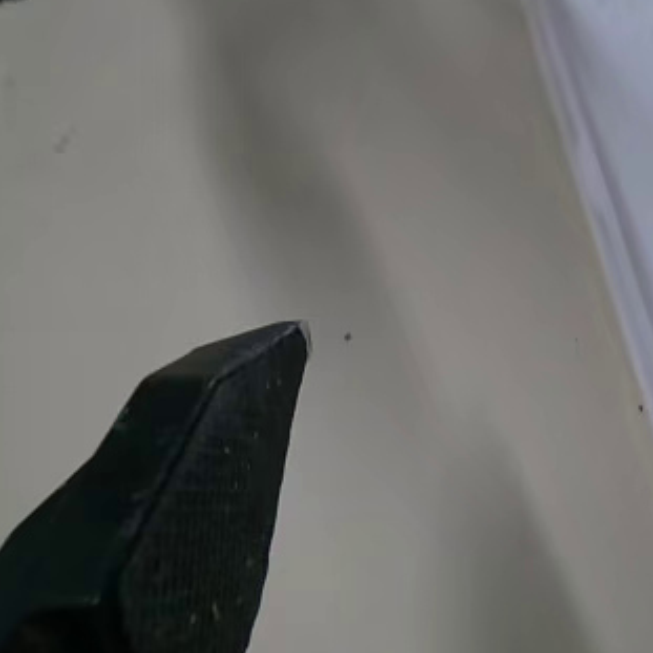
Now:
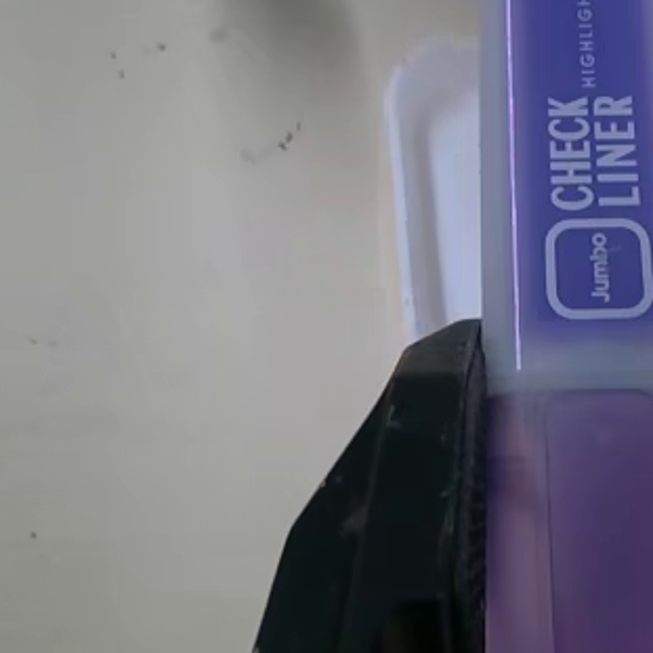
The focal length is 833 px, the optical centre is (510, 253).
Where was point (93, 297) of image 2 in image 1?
out of view
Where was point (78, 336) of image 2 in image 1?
out of view
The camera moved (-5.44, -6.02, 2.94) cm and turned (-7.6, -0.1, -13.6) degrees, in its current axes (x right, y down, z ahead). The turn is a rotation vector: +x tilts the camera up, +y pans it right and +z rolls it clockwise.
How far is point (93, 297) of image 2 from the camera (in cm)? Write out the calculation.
In image 1: out of view, so can't triangulate
Depth ~ 17.1 cm
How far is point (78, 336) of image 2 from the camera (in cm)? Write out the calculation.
In image 1: out of view, so can't triangulate
Depth ~ 16.7 cm
